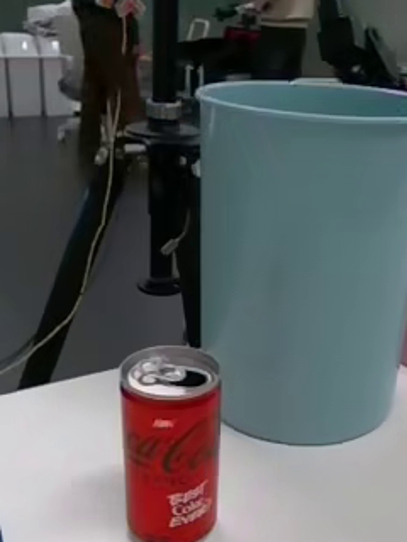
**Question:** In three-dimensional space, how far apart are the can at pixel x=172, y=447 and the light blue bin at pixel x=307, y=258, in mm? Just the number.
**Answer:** 140

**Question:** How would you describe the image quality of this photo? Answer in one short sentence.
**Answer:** The image is somewhat soft and low in resolution, though the main objects are still clear.

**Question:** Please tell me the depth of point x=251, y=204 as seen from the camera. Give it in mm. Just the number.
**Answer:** 397

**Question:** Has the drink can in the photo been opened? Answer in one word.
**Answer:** Yes

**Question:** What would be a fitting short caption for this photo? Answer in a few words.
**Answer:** Soda can beside a bin

